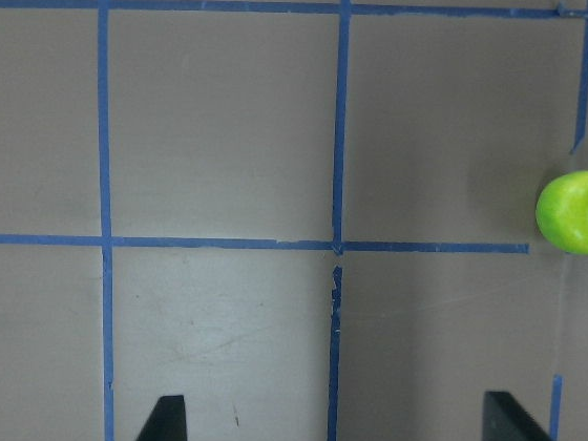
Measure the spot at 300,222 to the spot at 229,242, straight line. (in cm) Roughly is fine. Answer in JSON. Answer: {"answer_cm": 8}
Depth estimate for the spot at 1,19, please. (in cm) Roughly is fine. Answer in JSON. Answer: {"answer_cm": 49}
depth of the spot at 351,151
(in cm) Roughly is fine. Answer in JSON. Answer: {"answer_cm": 50}
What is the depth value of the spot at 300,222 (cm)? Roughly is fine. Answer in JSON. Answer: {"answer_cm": 50}
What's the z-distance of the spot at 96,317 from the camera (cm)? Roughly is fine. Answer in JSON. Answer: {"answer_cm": 51}
